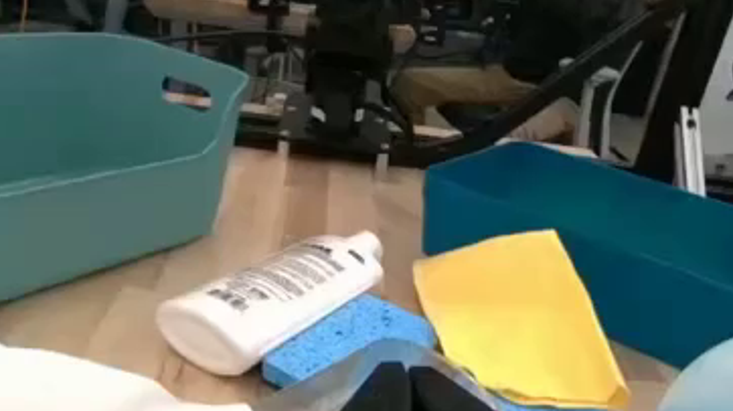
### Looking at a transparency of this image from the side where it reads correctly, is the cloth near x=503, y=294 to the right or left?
right

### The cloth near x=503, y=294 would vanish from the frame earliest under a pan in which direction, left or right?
left

